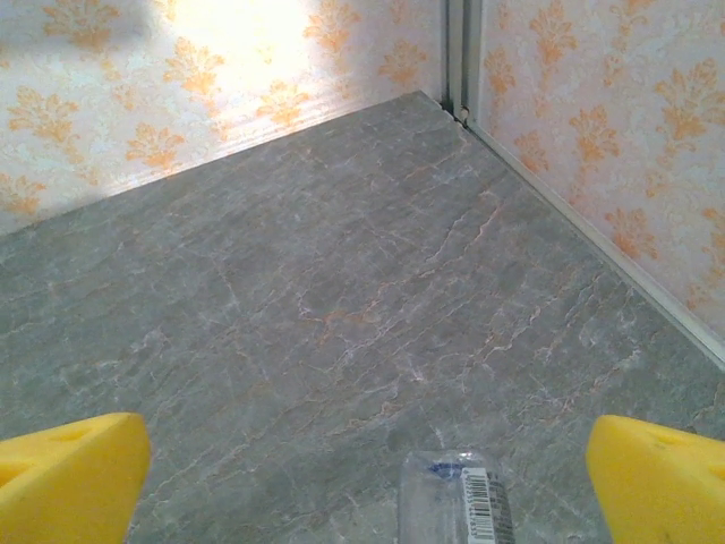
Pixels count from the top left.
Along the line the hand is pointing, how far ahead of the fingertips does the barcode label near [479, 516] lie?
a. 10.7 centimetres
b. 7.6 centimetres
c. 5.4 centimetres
b.
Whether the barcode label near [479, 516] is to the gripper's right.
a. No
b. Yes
b.
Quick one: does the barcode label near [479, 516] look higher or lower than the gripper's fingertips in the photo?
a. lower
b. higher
a.
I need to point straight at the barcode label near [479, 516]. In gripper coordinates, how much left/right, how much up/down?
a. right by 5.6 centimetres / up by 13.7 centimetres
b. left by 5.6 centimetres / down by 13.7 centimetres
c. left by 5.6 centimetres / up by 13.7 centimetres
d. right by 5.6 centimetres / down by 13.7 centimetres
d.
